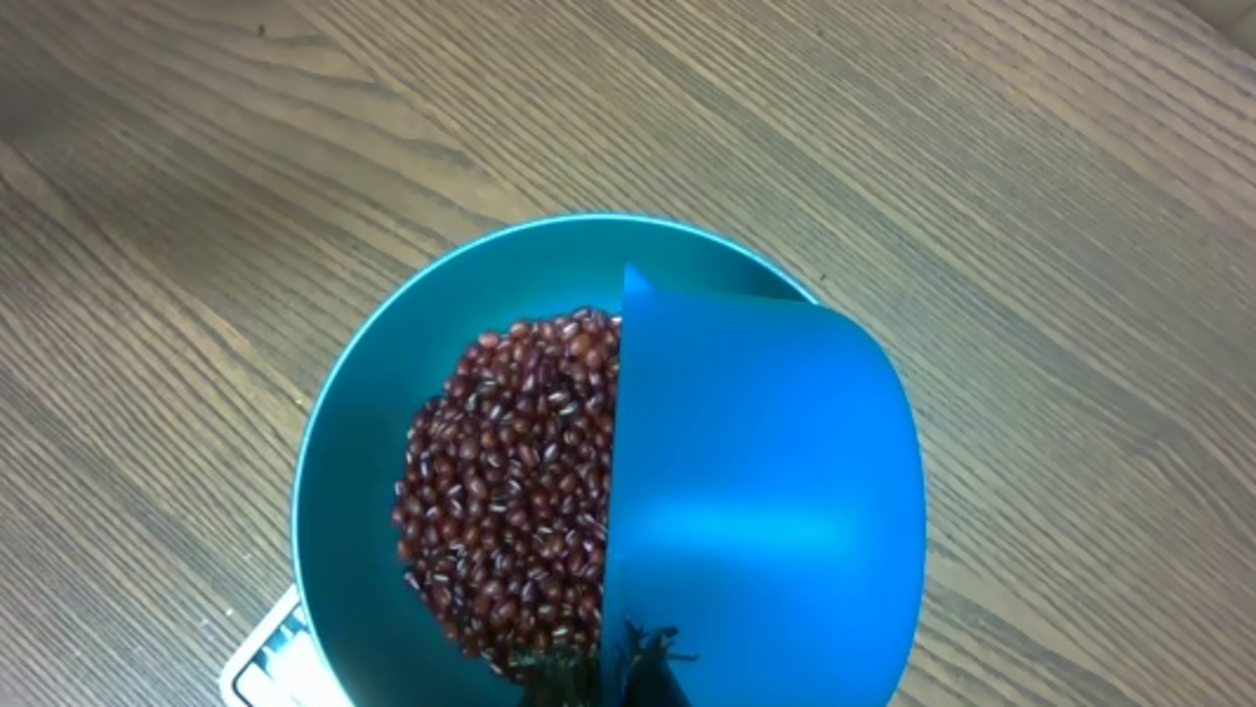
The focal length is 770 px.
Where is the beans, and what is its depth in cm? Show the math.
Position in the image: (505, 498)
Opposite edges: (489, 661), (513, 323)
Apparent size = √((513 − 489)² + (661 − 323)²) = 339 px
Real size ≈ 11.1 cm
Depth = focal length × real size / apparent size = 770 × 11.1 / 339 = 25.2 cm
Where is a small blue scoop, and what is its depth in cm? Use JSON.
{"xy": [771, 519], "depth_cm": 10.1}
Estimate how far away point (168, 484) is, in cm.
30.7
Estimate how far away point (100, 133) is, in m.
0.322
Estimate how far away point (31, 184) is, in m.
0.319
